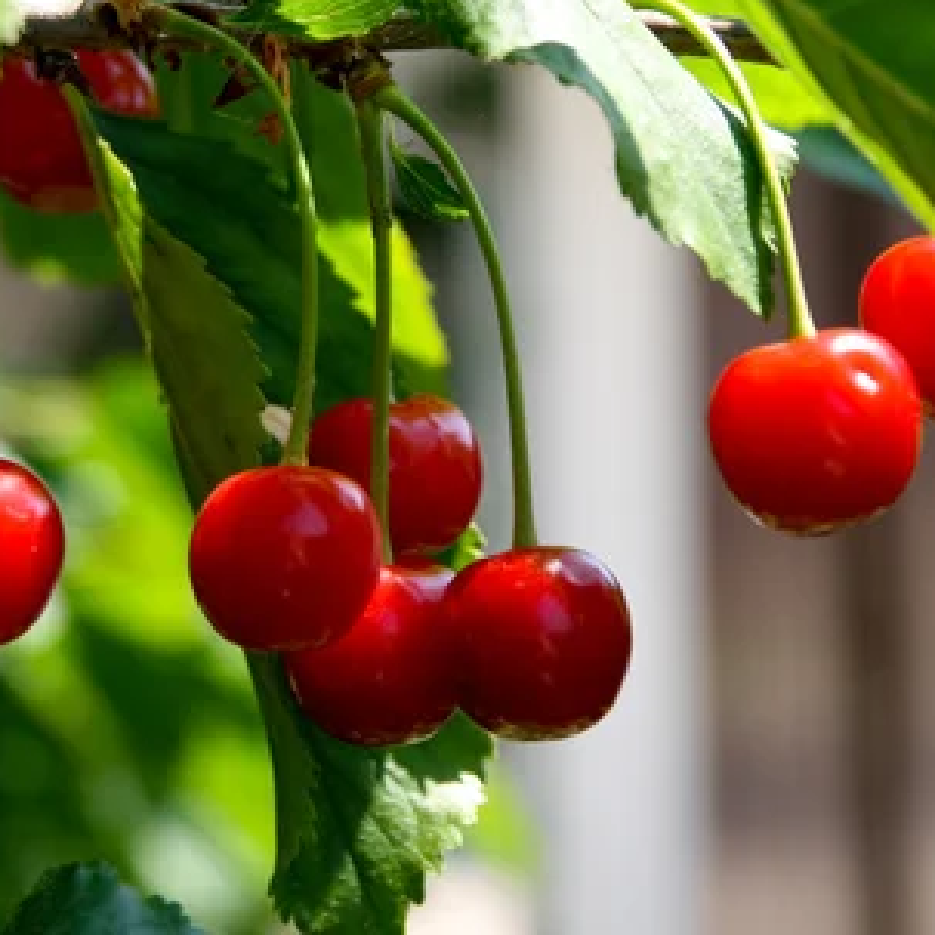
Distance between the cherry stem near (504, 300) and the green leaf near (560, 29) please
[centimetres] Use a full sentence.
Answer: The estimated distance from the green leaf near (560, 29) to the cherry stem near (504, 300) is 6.8 cm.
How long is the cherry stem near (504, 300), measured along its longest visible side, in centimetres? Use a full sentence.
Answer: The length of the cherry stem near (504, 300) is about 5.0 cm.
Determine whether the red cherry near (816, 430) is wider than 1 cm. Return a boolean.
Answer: true
